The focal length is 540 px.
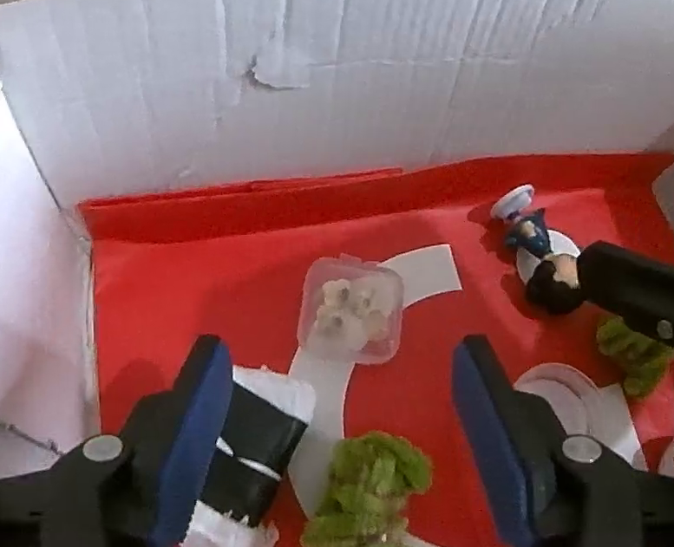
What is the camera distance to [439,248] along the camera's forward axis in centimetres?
20.6

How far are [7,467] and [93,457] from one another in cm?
4.9

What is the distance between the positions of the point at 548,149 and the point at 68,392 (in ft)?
0.639

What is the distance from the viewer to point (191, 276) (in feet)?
0.621

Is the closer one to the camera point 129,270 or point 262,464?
point 262,464

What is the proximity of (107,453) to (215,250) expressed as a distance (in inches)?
4.95

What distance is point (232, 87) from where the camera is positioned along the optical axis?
0.142 metres

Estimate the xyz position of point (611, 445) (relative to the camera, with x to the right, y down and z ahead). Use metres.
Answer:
(0.104, 0.068, 0.177)

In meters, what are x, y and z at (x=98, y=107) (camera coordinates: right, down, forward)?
(-0.067, -0.045, 0.132)

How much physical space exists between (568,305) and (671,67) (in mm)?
102

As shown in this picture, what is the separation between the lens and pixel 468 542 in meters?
0.159

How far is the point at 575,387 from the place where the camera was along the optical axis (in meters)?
0.186

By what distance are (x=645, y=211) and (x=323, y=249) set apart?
0.159 metres

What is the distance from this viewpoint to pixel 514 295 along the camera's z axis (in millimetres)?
202

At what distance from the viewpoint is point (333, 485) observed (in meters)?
0.144

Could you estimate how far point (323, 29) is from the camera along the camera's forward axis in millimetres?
131

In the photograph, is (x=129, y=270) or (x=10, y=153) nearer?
(x=10, y=153)

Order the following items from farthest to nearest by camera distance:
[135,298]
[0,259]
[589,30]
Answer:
[135,298]
[589,30]
[0,259]

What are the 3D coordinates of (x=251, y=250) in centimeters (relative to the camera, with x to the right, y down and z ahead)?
(-3.2, -0.8, 19.7)

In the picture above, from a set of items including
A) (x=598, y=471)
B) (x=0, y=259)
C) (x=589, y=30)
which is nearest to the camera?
(x=598, y=471)

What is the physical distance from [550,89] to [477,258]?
0.072 meters

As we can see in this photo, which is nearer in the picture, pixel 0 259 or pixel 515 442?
pixel 515 442

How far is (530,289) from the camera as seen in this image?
0.198 meters
